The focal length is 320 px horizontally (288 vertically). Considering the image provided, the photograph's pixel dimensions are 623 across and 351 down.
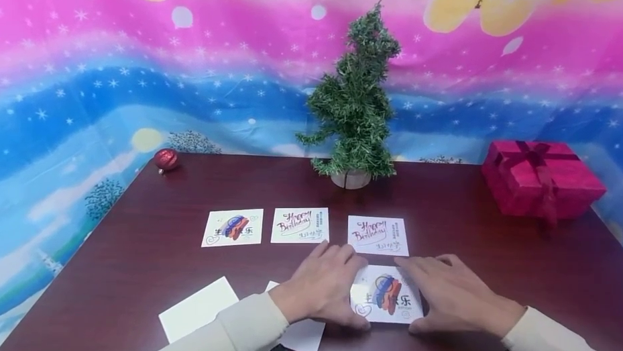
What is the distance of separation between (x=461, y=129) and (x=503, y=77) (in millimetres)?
152

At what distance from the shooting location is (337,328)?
48.5cm

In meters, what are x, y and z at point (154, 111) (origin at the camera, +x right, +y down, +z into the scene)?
(-0.365, -0.167, 0.727)

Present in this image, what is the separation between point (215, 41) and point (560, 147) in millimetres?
743

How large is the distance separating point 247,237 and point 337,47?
1.446 feet

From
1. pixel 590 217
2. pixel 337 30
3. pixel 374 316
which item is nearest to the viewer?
pixel 374 316

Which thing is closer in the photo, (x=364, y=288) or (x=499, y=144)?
(x=364, y=288)

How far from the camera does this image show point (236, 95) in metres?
0.670

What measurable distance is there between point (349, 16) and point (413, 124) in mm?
305

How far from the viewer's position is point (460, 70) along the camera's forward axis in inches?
22.45

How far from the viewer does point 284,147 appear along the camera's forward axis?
0.767 meters

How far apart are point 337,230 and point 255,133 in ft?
1.030

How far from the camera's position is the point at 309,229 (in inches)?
24.61

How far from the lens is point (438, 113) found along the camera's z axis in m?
0.672

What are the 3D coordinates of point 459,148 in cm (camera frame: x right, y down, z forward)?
(35.5, -7.1, 74.9)

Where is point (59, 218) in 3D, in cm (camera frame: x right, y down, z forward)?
(-44.3, 8.3, 57.1)

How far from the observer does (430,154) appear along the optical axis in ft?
2.521

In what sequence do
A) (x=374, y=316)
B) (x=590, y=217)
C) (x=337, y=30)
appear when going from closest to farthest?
1. (x=374, y=316)
2. (x=337, y=30)
3. (x=590, y=217)

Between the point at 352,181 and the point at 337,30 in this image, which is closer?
the point at 337,30

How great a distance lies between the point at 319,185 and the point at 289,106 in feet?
0.694

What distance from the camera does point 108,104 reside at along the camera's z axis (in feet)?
2.131

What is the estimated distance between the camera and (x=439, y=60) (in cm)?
55.5

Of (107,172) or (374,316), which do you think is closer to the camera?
(374,316)
